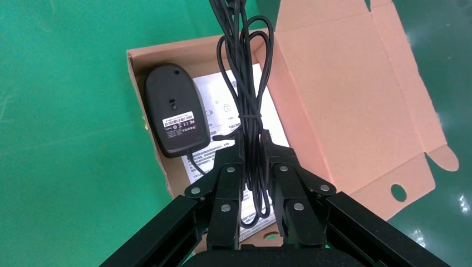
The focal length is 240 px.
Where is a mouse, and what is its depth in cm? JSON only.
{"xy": [175, 112], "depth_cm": 25.6}
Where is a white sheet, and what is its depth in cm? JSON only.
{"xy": [222, 92], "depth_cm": 32.1}
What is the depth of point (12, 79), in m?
0.237
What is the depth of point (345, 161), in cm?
30.6
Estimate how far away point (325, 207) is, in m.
0.095
